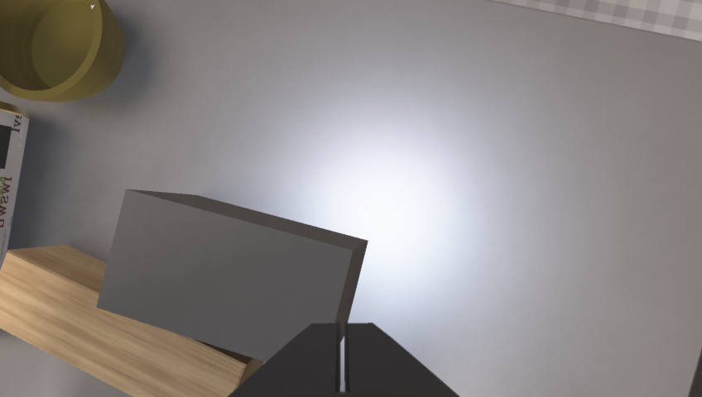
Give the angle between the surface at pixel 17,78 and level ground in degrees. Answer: about 78 degrees
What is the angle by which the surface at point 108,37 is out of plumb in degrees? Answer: about 10 degrees
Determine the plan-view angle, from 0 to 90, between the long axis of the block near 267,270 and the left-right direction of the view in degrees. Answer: about 14 degrees
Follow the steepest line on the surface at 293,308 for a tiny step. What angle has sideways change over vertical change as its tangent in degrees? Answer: about 90 degrees
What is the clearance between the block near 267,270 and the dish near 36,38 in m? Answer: about 0.072 m
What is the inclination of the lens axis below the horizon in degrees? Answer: about 81 degrees
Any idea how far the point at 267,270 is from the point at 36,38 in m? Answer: about 0.198 m
